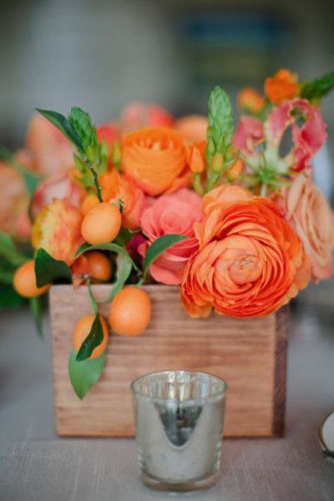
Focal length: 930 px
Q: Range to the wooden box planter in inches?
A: 23.9
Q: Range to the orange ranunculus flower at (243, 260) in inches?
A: 21.9
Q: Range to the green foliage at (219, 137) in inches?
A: 23.1
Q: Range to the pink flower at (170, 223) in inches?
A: 23.1
